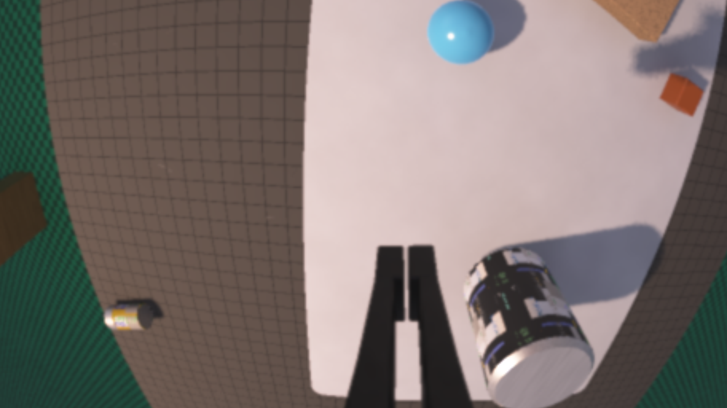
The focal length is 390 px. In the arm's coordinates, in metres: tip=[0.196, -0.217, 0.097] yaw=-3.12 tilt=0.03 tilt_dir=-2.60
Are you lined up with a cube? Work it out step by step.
Cube: pixel (681, 94)
Where the gripper would land: (396, 122)
Gap right in the image ≈ 0.209 m
Gap up in the image ≈ 0.034 m
Image right, in the arm's axes = (cos(yaw), sin(yaw)) = (cos(-3.12), sin(-3.12)) = (-1.000, -0.022)
Image up, in the arm's axes = (-sin(yaw), cos(yaw)) = (0.022, -1.000)
Move = gap right × image right + gap up × image up = 0.209 × (-1.000, -0.022) + 0.034 × (0.022, -1.000) = (-0.208, -0.039) m
Target = tip + move = (0.196, -0.217) + (-0.208, -0.039) = (-0.012, -0.256) m
Length of the move = √((-0.208)² + (-0.039)²) = 0.212 m
Lined up (within 0.02 m)? 0.212 ≥ 0.02, so no
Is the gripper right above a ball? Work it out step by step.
Ball: pixel (461, 32)
Where the gripper would land: (396, 122)
Gap right in the image ≈ 0.036 m
Gap up in the image ≈ 0.061 m
Image right, in the arm's axes = (cos(yaw), sin(yaw)) = (cos(-3.12), sin(-3.12)) = (-1.000, -0.022)
Image up, in the arm's axes = (-sin(yaw), cos(yaw)) = (0.022, -1.000)
Move = gap right × image right + gap up × image up = 0.036 × (-1.000, -0.022) + 0.061 × (0.022, -1.000) = (-0.035, -0.062) m
Target = tip + move = (0.196, -0.217) + (-0.035, -0.062) = (0.161, -0.279) m
Length of the move = √((-0.035)² + (-0.062)²) = 0.071 m
Lined up (within 0.02 m)? 0.071 ≥ 0.02, so no
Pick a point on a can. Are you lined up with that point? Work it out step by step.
Can: pixel (525, 332)
Where the gripper would land: (396, 122)
Gap right in the image ≈ 0.075 m
Gap up in the image ≈ -0.104 m
Image right, in the arm's axes = (cos(yaw), sin(yaw)) = (cos(-3.12), sin(-3.12)) = (-1.000, -0.022)
Image up, in the arm's axes = (-sin(yaw), cos(yaw)) = (0.022, -1.000)
Move = gap right × image right + gap up × image up = 0.075 × (-1.000, -0.022) + (-0.104) × (0.022, -1.000) = (-0.077, 0.102) m
Target = tip + move = (0.196, -0.217) + (-0.077, 0.102) = (0.119, -0.115) m
Length of the move = √((-0.077)² + 0.102²) = 0.128 m
Lined up (within 0.02 m)? 0.128 ≥ 0.02, so no
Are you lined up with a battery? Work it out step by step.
Battery: pixel (129, 316)
Where the gripper would land: (396, 122)
Gap right in the image ≈ -0.264 m
Gap up in the image ≈ -0.164 m
Image right, in the arm's axes = (cos(yaw), sin(yaw)) = (cos(-3.12), sin(-3.12)) = (-1.000, -0.022)
Image up, in the arm's axes = (-sin(yaw), cos(yaw)) = (0.022, -1.000)
Move = gap right × image right + gap up × image up = -0.264 × (-1.000, -0.022) + (-0.164) × (0.022, -1.000) = (0.260, 0.170) m
Target = tip + move = (0.196, -0.217) + (0.260, 0.170) = (0.456, -0.047) m
Length of the move = √(0.260² + 0.170²) = 0.311 m
Lined up (within 0.02 m)? 0.311 ≥ 0.02, so no
